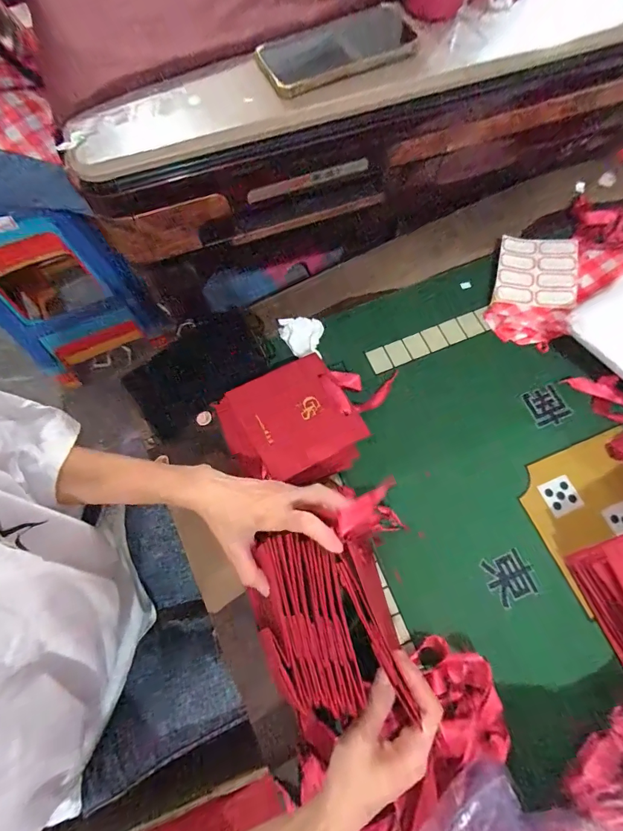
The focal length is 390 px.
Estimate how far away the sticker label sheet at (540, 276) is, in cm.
60.9
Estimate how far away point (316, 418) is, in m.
0.503
